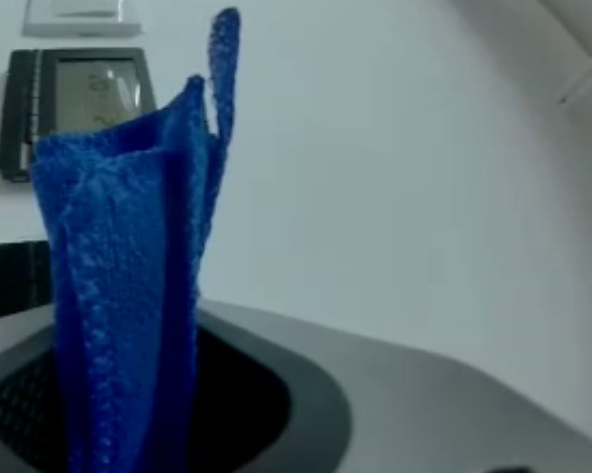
> is the surface at (173, 377) nearer to camera compared to the dark control panel at (22, 276)
Write 1 for yes and 0 for no.
1
> In this photo, does the surface at (362, 31) lie less than 620 millimetres from the point the shot was taken from? Write 1 for yes and 0 for no.
1
> Now find how far the dark control panel at (22, 276) is from the surface at (440, 142). Use mm. Tell me briefly.
Around 346 millimetres.
> At what distance from the camera does the surface at (287, 209) appear? Use mm. Tell me briefly.
196 millimetres.
> From this vantage point, how far off is the surface at (384, 89)? Use mm. Tell me briefly.
309 millimetres or so.
